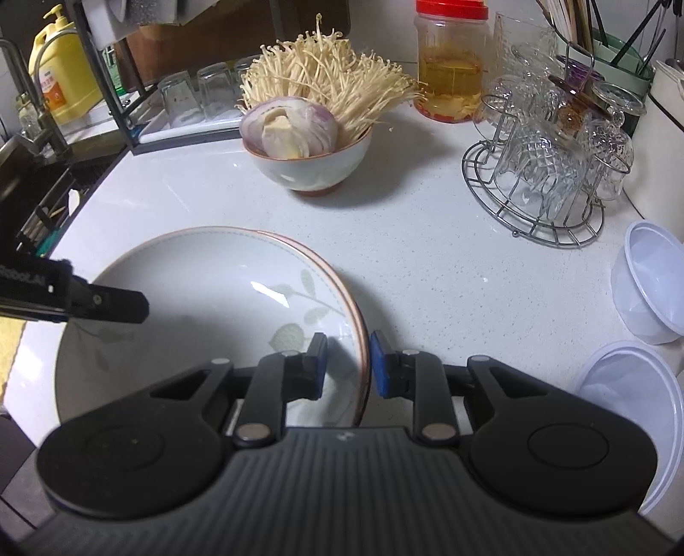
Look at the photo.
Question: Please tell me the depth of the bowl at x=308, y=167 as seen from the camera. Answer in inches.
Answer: Estimated at 9.3 in.

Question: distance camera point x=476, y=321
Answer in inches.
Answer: It's roughly 8.3 in from the lens.

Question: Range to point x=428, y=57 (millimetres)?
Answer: That's 326 mm.

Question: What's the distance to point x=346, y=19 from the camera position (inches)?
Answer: Approximately 12.4 in.

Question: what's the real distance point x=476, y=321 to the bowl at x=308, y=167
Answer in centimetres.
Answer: Straight line: 17.0 cm.

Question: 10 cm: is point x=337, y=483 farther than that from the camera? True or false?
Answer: false

